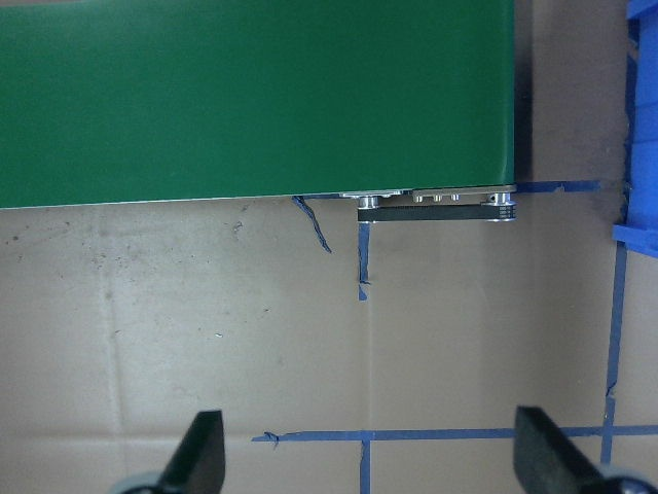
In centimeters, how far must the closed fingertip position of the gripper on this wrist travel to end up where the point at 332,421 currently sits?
33.3

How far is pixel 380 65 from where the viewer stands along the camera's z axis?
1.157ft

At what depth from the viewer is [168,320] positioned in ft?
1.504

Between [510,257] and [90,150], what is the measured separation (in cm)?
36.8

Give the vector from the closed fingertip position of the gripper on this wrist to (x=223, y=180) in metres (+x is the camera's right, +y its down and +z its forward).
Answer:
(-0.094, -0.110, 0.204)

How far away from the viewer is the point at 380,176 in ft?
1.187

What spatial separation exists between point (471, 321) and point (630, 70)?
26.0cm

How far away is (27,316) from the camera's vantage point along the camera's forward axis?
1.508ft

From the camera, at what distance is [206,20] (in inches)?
13.75

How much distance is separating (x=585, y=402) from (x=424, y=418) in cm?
15.8

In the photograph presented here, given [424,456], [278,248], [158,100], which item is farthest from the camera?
[424,456]

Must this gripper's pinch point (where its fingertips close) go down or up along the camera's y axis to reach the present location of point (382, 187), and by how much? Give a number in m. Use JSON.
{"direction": "up", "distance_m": 0.104}

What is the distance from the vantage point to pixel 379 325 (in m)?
0.456

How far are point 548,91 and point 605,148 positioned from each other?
7.3cm

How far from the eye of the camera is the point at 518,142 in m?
0.424

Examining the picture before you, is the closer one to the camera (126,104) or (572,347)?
(126,104)

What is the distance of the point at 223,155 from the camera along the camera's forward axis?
1.190ft

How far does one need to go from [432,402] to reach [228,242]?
25.1 centimetres

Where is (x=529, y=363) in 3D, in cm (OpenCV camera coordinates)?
(19.2, 11.1, 45.9)

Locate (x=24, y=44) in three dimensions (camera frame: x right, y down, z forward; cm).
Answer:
(-23.0, -15.3, 35.6)

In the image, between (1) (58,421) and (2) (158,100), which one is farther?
(1) (58,421)

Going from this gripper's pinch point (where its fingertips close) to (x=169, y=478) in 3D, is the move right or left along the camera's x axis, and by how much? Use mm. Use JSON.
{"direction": "left", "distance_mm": 50}

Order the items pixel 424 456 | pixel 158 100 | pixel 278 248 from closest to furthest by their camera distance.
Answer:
pixel 158 100 → pixel 278 248 → pixel 424 456

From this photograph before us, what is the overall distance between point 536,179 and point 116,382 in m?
0.443

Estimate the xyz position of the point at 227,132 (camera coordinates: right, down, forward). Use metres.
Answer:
(-0.077, -0.088, 0.361)

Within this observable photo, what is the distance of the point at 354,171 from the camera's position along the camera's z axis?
362 mm

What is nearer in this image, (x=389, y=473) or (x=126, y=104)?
(x=126, y=104)
